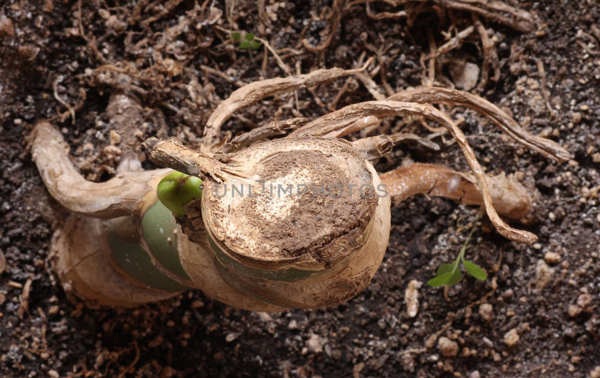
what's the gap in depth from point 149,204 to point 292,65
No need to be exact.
I'd say 51 millimeters.
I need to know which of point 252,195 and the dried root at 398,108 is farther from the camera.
The dried root at 398,108, I'd say.
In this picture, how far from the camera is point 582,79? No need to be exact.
It's about 213 millimeters away.
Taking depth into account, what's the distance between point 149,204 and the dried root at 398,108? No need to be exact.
I get 53 millimeters.
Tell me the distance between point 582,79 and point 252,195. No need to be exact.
111 millimeters or so.
